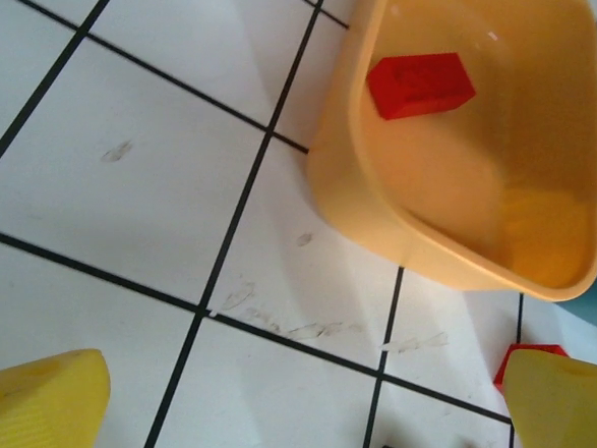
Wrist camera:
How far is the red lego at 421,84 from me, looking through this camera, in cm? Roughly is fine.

24 cm

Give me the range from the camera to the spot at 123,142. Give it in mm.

182 mm

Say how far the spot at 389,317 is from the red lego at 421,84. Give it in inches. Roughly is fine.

6 in

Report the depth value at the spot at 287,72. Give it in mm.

231 mm

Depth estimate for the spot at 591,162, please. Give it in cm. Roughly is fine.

23 cm

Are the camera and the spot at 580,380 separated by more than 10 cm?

no

